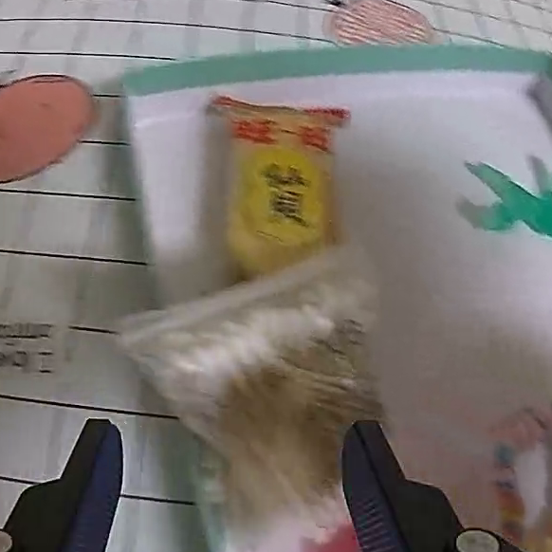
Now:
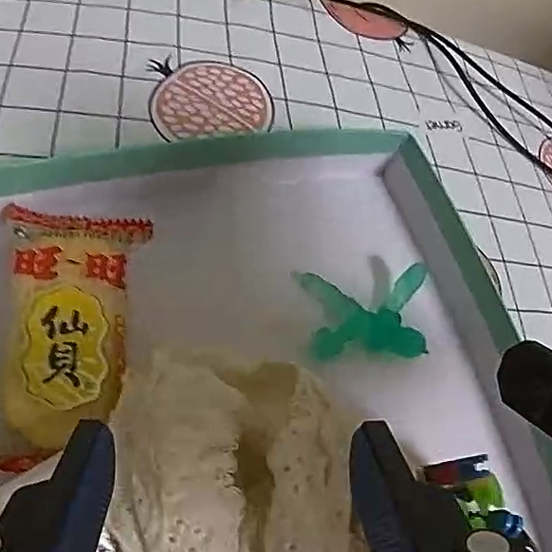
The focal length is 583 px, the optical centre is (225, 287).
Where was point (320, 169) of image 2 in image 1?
[482, 82]
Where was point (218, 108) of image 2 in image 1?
[387, 34]
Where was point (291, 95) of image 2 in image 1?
[448, 28]
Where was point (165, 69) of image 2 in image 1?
[336, 2]
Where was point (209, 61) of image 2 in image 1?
out of view
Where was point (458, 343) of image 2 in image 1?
out of view
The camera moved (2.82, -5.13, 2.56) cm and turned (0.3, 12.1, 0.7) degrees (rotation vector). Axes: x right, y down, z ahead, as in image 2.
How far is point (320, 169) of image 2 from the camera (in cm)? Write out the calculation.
Match in image 1: (482, 82)
Lens distortion: too large to triangulate
Estimated depth ≈ 26.9 cm
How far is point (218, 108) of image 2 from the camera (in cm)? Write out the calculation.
Match in image 1: (387, 34)
Lens distortion: too large to triangulate
Estimated depth ≈ 28.3 cm
